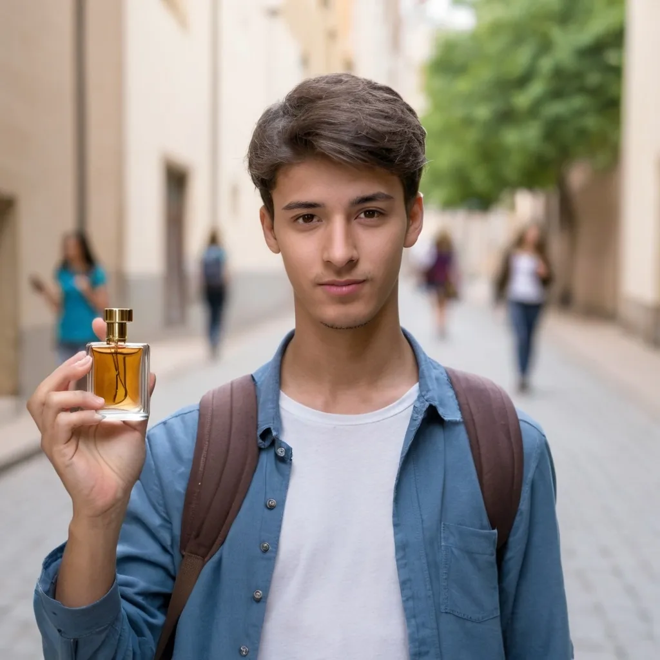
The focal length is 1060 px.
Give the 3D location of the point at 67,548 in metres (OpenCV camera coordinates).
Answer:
(-0.39, 0.33, 1.59)

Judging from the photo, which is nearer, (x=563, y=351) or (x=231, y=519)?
(x=231, y=519)

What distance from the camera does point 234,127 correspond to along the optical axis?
25.3 metres

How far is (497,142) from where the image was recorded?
27312 millimetres

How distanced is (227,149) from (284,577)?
2332 centimetres

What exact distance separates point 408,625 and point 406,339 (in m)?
0.55

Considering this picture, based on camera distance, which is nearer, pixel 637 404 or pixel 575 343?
pixel 637 404

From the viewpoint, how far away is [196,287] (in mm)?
21016

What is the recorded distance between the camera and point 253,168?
6.12ft

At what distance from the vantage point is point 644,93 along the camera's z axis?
20.5 metres

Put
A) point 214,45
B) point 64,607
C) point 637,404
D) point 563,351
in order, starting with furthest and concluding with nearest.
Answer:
point 214,45 → point 563,351 → point 637,404 → point 64,607

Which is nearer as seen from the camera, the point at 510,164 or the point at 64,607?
the point at 64,607

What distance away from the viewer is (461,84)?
26.2 meters

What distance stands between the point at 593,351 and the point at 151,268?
7572 millimetres

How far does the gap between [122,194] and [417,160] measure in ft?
49.1

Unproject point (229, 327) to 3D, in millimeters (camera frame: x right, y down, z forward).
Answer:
(-2195, -49, 23016)

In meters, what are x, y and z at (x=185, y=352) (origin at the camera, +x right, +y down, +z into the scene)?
(-2.25, 0.36, 16.44)

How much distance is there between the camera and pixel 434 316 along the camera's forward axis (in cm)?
2669

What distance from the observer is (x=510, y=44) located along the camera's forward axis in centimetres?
2517

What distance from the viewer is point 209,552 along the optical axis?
176 cm

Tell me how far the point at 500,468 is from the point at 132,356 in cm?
64

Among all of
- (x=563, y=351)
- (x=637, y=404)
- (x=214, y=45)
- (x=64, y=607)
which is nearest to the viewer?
(x=64, y=607)

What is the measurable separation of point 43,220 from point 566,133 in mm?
15404
